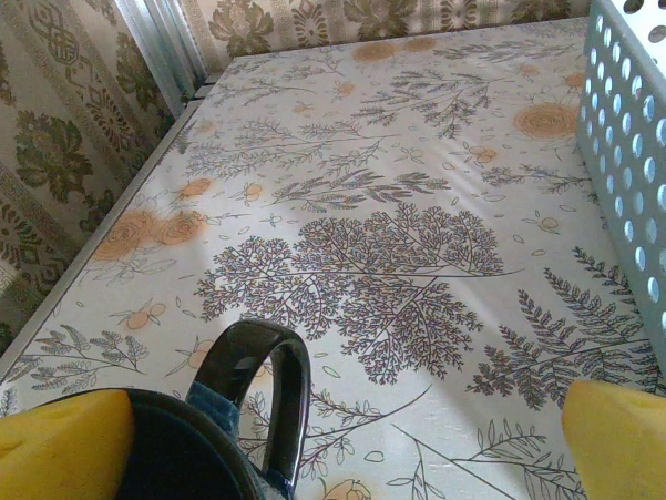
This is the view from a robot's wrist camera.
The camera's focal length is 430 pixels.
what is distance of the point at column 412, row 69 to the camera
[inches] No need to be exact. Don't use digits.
Fourteen inches.
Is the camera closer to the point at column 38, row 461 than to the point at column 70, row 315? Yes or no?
Yes.
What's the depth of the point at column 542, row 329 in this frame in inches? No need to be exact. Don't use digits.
Seven inches.
